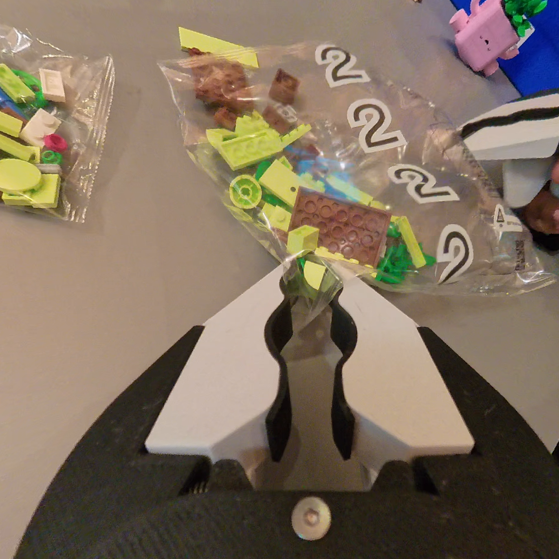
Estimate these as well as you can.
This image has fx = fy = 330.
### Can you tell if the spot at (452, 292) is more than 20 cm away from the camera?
No.

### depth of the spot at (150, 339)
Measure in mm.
142 mm.

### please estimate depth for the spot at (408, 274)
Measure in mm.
155 mm.

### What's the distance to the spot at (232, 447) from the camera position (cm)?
6.4 cm.

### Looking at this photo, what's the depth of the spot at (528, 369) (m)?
0.210 m.

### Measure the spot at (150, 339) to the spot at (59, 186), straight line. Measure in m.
0.074 m.

